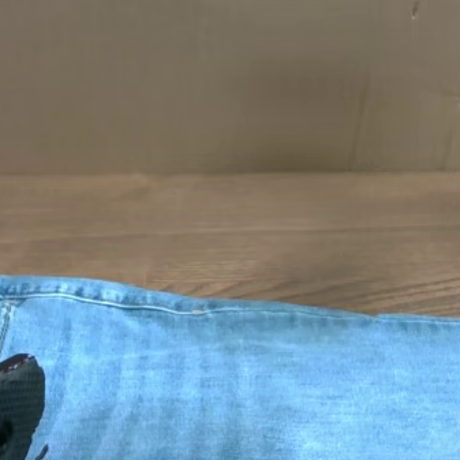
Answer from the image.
If the end effector should aim straight at the jeans at column 195, row 381, what in-plane move is needed? I need it in centimeters.
left by 4.2 cm and down by 15.9 cm
In the direction the gripper is pointing, how far off is the jeans at column 195, row 381? I need it in centimeters.
~15.5 cm
